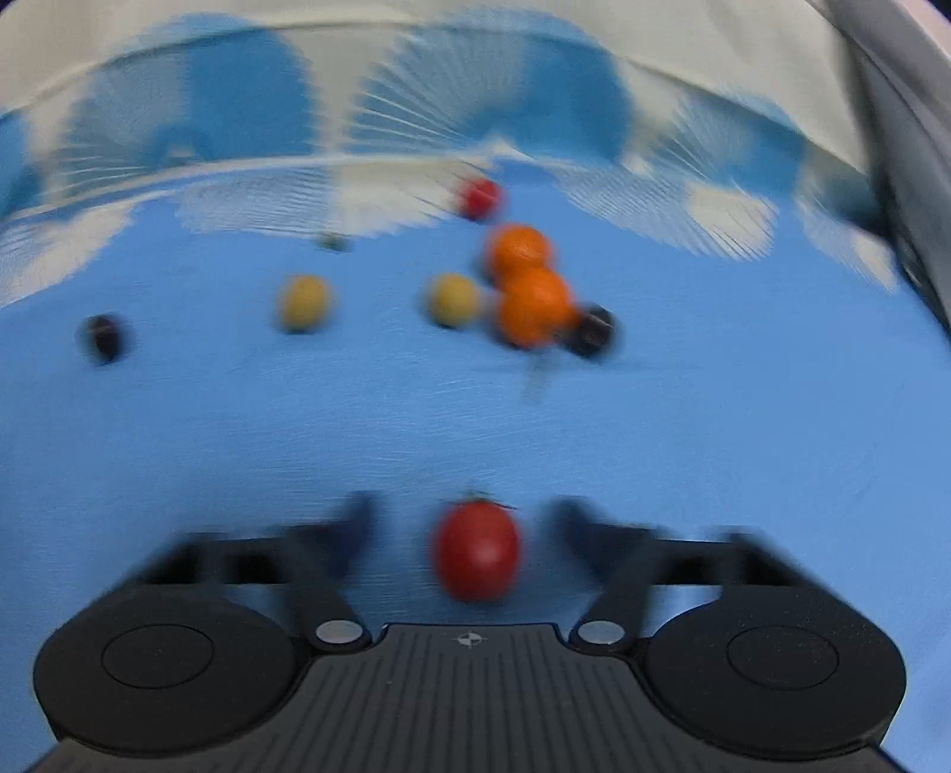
What gripper opening do I need for the red tomato at x=475, y=549?

2.8 cm

depth of the red tomato at x=475, y=549

13.1 cm

Let me know the depth of the pale sheet at x=415, y=53.

29.1 cm

